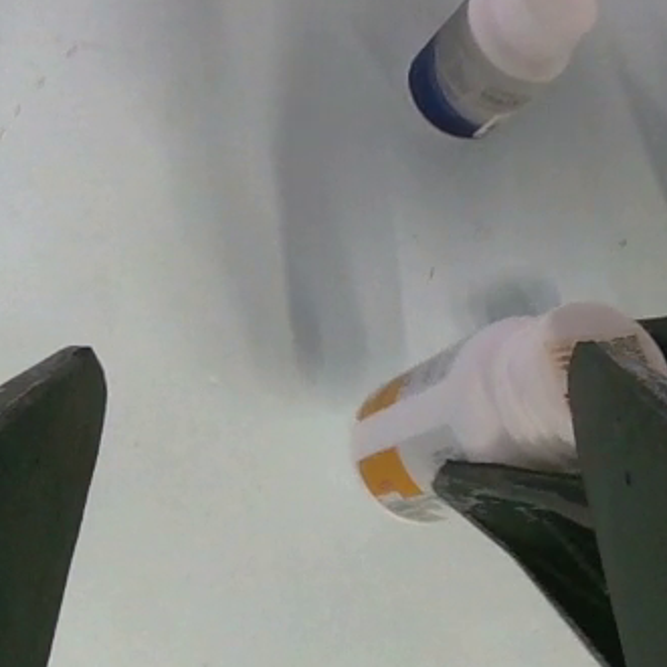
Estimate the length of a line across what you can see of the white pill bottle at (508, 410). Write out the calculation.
True size ≈ 4.0 cm
Endpoints: (471, 334), (538, 470)
Size in pixels = √((538 - 471)² + (470 - 334)²) = 152 px
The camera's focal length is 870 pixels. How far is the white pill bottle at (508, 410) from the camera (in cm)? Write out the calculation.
Depth = focal length × true size / size in pixels = 870 × 4.0 / 152 = 22.9 cm
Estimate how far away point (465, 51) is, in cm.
36.1
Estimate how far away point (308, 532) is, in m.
0.325
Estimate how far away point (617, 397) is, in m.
0.125
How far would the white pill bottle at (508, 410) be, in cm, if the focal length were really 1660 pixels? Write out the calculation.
Depth = focal length × true size / size in pixels = 1660 × 4.0 / 152 = 43.7 cm
